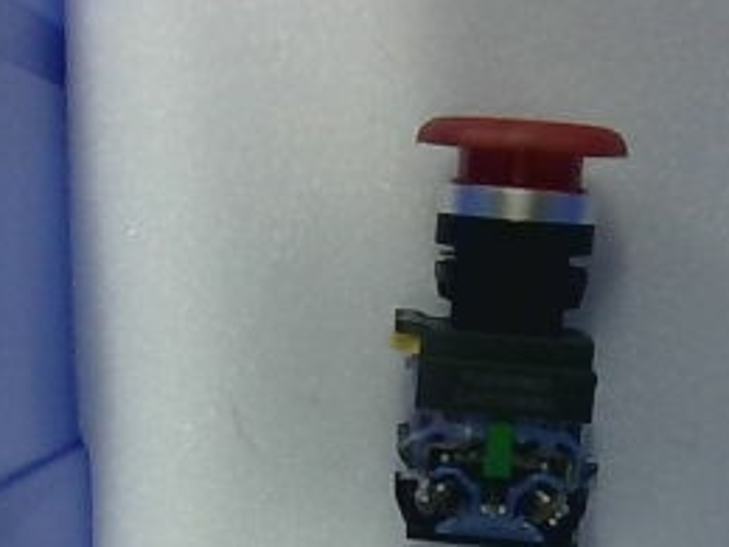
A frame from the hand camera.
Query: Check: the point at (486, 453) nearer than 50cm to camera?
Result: yes
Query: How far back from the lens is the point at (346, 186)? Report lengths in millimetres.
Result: 265mm
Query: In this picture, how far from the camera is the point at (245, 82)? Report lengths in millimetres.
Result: 265mm
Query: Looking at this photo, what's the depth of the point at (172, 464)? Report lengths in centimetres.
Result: 26.6cm
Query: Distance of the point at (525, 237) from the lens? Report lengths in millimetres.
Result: 232mm
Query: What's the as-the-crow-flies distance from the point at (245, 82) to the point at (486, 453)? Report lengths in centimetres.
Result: 8.9cm
